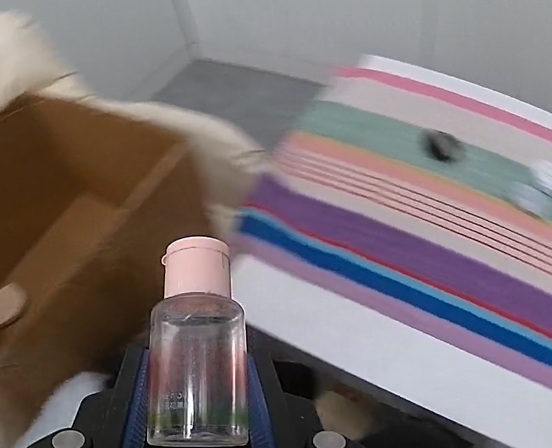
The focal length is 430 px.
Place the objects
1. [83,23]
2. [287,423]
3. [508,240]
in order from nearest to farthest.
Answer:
[287,423] < [508,240] < [83,23]

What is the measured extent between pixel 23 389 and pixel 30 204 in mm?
349

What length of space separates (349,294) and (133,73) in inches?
47.66

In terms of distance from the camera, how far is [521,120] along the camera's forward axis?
0.601 m

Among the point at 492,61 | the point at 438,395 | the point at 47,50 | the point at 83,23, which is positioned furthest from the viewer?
the point at 83,23

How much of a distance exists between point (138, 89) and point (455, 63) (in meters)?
1.044

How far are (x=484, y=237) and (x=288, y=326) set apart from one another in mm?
267

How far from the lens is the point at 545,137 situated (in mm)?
575

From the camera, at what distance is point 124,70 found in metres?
1.307

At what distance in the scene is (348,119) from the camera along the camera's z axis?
624 mm

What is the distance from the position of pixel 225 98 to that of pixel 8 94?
911 millimetres

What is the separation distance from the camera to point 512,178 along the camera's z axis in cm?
53.4

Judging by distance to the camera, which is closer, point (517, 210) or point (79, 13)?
point (517, 210)

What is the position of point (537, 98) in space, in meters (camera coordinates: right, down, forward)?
(0.741, -0.350, 0.987)

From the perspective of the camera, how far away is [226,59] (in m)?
1.537

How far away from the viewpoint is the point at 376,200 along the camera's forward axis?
1.740 ft

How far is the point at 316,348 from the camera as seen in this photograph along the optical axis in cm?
42.6

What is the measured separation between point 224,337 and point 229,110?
1320 mm

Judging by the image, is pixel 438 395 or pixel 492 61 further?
pixel 492 61

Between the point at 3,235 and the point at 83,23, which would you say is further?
the point at 83,23

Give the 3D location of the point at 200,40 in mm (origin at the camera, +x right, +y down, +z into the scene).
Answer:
(-267, -713, 1522)

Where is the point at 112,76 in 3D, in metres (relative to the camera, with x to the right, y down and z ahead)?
(-0.519, -0.496, 1.272)

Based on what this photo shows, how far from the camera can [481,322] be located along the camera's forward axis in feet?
1.388
